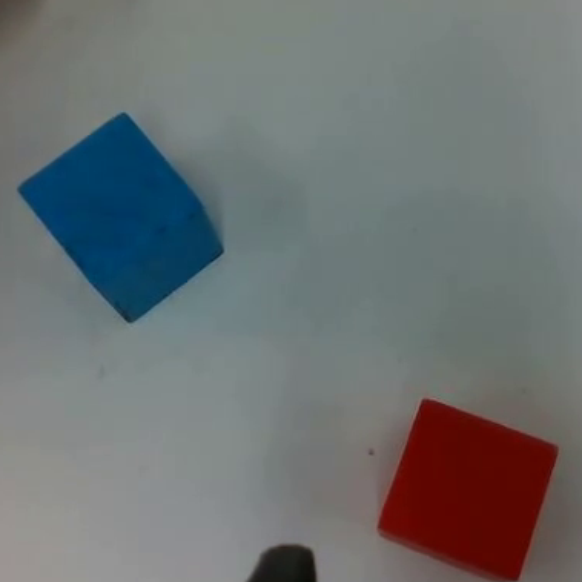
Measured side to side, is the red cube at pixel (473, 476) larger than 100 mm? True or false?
false
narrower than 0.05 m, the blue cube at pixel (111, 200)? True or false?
false
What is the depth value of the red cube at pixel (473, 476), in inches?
about 12.3 in
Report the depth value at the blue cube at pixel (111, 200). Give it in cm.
about 34.3 cm
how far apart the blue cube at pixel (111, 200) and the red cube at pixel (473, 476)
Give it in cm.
about 16.4 cm
